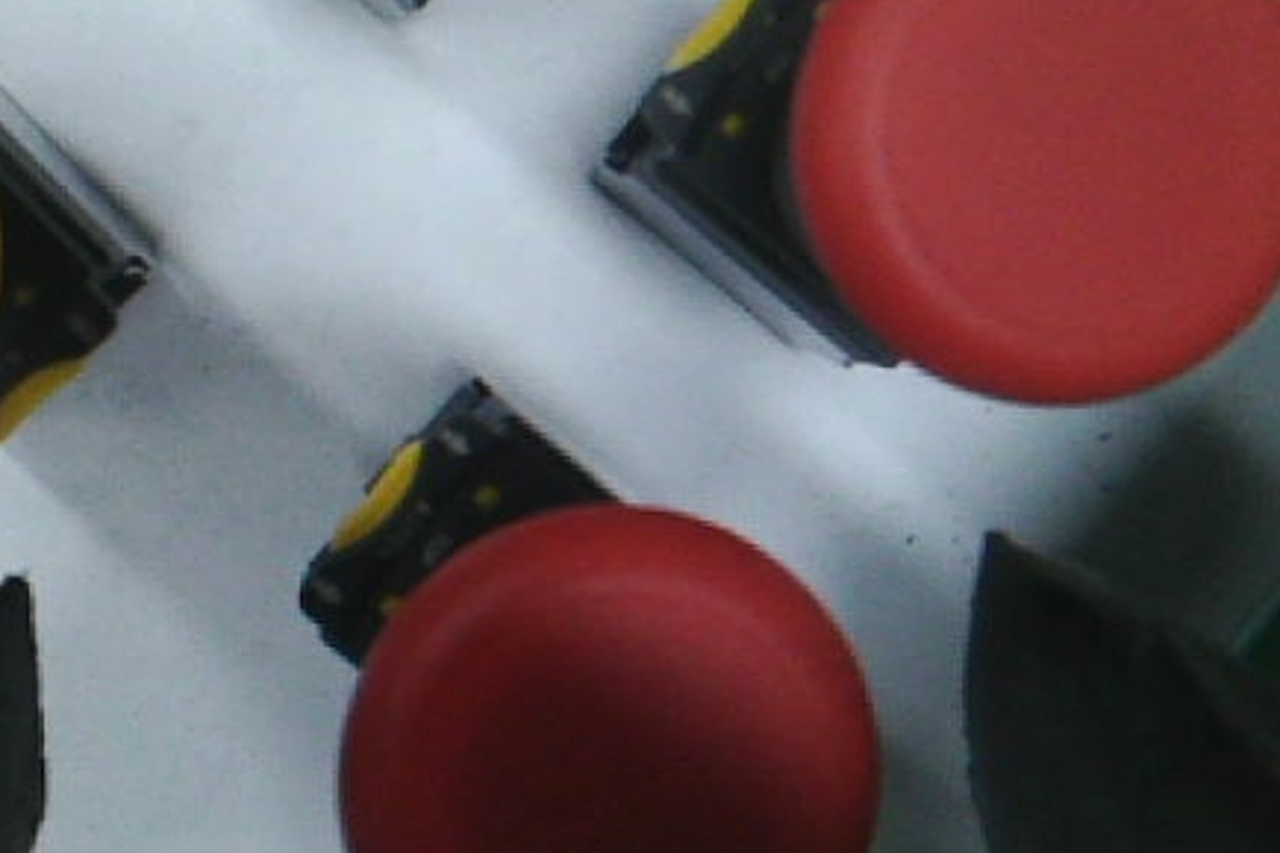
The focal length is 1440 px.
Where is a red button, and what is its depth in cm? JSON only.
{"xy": [607, 786], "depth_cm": 9.9}
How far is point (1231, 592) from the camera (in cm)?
18.6
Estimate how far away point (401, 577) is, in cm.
13.5
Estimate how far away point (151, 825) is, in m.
0.17
